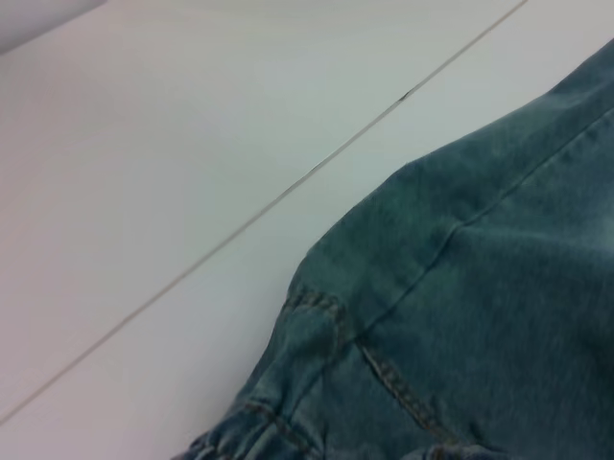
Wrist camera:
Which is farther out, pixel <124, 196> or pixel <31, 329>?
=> pixel <124, 196>
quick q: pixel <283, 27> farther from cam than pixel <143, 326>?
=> yep
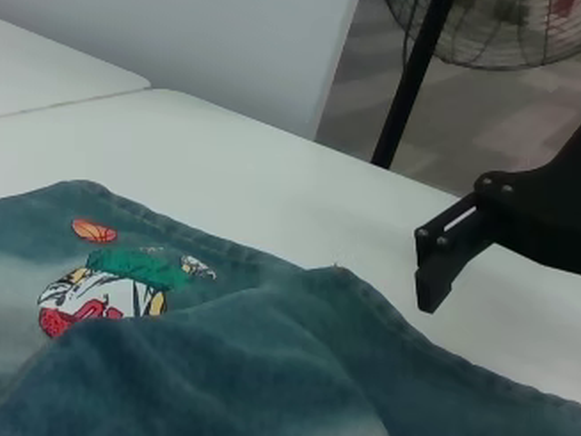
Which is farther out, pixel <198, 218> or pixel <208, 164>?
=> pixel <208, 164>
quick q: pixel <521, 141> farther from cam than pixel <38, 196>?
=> yep
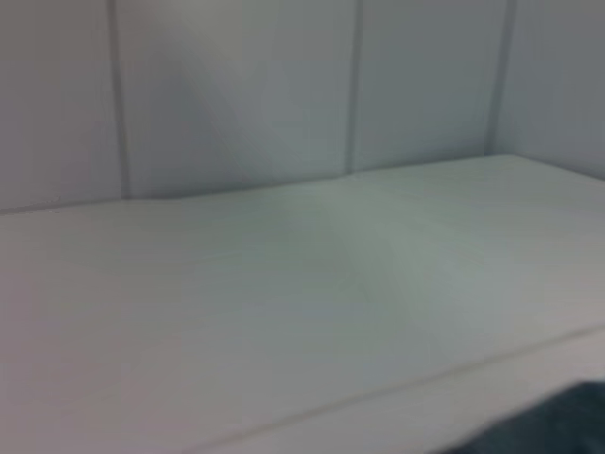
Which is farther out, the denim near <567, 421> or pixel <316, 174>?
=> pixel <316, 174>
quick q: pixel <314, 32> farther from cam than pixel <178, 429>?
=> yep
